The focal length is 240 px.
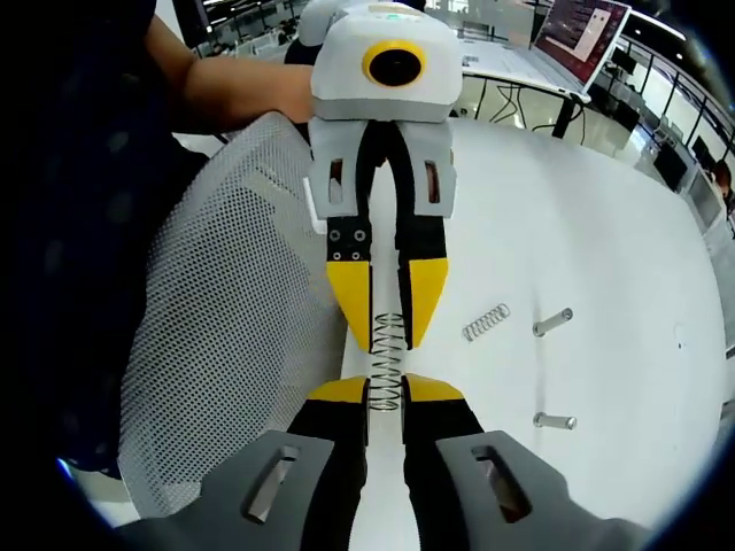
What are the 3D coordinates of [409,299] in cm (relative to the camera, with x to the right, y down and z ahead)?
(1.6, 1.5, 12.3)

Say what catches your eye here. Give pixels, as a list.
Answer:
- lit screen (586,30)

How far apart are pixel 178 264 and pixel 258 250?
0.074 metres

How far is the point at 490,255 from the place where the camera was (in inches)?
10.42

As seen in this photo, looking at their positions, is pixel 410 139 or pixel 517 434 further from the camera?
pixel 517 434

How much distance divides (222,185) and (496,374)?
29.4 centimetres

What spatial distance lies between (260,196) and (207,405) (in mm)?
180

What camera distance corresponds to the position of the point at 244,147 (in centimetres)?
15.9

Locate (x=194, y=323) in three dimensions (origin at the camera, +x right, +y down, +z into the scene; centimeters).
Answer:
(-13.3, 3.9, 13.8)

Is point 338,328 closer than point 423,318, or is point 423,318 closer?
point 423,318

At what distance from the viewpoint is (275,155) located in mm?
189

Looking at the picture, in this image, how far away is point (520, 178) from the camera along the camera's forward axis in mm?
325

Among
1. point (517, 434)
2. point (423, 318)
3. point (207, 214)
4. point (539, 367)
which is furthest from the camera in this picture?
point (539, 367)

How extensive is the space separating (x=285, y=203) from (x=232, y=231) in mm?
62

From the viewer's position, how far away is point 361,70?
8.4 centimetres

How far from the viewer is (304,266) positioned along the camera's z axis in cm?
24.1

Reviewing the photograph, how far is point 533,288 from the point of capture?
9.42 inches

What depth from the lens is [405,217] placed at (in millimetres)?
125
